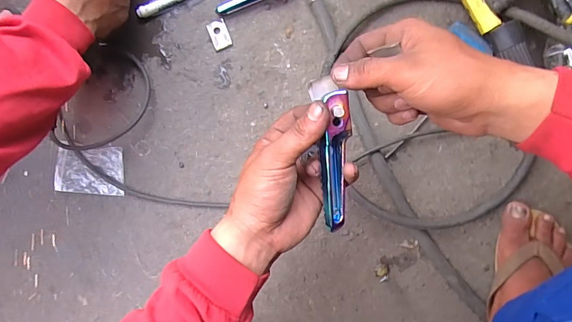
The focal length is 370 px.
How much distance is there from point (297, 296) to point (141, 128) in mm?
313

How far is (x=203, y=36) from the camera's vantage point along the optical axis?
493 mm

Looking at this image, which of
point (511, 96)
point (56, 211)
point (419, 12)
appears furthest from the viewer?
point (56, 211)

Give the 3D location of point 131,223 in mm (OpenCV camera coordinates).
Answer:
(-215, 87, 522)

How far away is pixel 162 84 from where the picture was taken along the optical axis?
503 mm

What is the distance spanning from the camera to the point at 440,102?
23.9 centimetres

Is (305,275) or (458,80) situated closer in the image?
(458,80)

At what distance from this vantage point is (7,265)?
1.757 feet

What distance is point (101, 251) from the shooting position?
1.719 ft

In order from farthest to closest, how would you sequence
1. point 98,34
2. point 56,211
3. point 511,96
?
point 56,211 > point 98,34 > point 511,96

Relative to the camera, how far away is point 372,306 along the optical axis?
1.668ft

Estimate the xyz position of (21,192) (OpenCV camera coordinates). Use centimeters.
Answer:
(-35.9, 4.3, 50.7)

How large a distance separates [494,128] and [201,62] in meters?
0.38

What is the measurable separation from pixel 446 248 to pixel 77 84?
47.8 centimetres

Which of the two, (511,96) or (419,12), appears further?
(419,12)

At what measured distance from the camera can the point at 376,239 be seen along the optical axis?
50.3cm

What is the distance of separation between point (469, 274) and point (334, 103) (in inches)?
14.25

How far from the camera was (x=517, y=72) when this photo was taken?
226 mm

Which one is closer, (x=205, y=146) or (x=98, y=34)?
(x=98, y=34)

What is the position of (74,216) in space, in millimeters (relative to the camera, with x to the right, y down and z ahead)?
(-292, 77, 517)

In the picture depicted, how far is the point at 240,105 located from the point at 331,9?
17.5 centimetres

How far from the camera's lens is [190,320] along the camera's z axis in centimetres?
26.3

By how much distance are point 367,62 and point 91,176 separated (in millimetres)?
425
